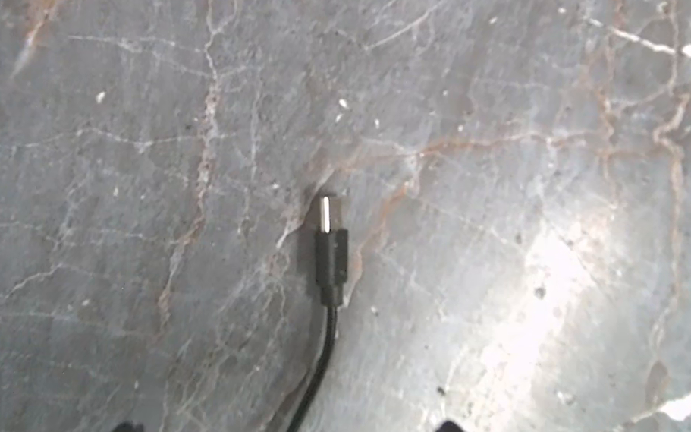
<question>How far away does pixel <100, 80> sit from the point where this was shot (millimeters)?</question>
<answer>120 mm.</answer>
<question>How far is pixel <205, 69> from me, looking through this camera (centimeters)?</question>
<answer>12.4 cm.</answer>
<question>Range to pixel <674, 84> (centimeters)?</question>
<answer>14.1 cm.</answer>
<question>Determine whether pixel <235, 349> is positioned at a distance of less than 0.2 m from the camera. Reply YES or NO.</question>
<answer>YES.</answer>
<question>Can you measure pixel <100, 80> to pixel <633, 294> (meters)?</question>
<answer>0.146 m.</answer>
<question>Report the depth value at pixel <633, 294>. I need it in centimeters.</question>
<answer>14.4 cm.</answer>
